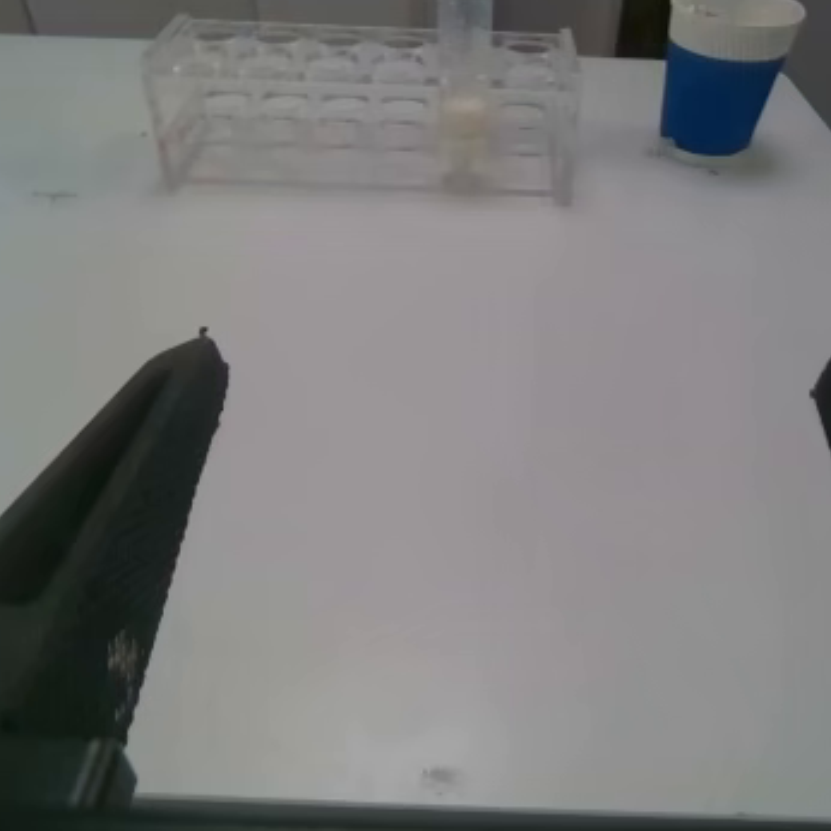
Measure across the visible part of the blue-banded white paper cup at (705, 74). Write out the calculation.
Physical span ≈ 6.3 cm
Edges: (666, 70), (773, 81)
Apparent span = √((773 - 666)² + (81 - 70)²) = 108 px
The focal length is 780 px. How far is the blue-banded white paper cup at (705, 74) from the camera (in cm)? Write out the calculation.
Depth = focal length · physical span / apparent span = 780 · 6.3 / 108 = 45.5 cm
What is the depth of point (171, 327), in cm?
36.2
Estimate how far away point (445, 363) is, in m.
0.348
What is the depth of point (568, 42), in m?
0.457
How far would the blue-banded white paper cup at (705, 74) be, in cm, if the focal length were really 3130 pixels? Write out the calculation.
Depth = focal length · physical span / apparent span = 3130 · 6.3 / 108 = 182.6 cm
